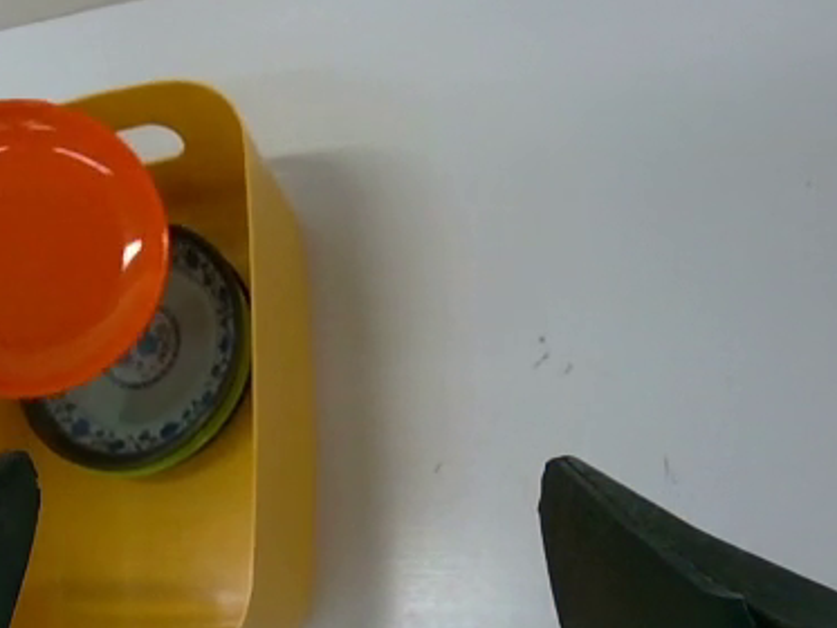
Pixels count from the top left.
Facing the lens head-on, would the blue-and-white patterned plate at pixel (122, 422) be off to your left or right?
Right

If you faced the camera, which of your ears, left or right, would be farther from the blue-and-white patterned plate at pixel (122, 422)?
Left

